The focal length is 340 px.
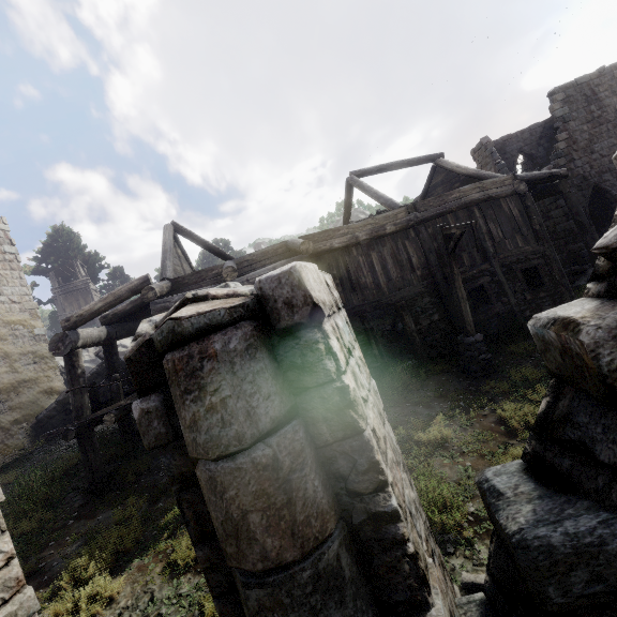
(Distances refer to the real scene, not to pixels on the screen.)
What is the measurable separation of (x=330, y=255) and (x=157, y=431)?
1059cm

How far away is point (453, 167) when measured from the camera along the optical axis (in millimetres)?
16266

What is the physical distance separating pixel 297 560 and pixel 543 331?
2.12m

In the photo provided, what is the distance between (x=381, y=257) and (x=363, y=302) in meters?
1.82

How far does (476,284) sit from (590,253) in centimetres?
545

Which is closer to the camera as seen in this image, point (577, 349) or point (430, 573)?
point (577, 349)

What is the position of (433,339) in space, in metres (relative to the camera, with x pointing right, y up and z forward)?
(4.60, -1.11, 12.59)

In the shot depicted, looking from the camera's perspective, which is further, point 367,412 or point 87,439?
point 87,439

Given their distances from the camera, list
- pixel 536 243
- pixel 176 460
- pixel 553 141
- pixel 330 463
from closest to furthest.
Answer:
pixel 330 463 → pixel 176 460 → pixel 536 243 → pixel 553 141

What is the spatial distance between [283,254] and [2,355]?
1267 centimetres

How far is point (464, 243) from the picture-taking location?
1294 centimetres

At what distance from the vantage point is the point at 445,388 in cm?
1037

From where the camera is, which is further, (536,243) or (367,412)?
(536,243)

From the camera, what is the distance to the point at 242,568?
1806 millimetres

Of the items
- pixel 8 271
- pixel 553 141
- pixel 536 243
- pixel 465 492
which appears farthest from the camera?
pixel 553 141

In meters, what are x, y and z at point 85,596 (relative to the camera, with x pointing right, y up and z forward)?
(-3.50, -4.50, 5.59)

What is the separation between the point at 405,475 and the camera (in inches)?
112

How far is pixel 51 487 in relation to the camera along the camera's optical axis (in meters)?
9.59

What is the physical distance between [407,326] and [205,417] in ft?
37.7

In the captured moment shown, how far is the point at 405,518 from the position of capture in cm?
208

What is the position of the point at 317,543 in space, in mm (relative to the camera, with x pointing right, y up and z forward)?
(48, -1197, 1792)

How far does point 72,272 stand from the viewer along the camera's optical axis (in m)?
37.9

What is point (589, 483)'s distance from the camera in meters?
2.10
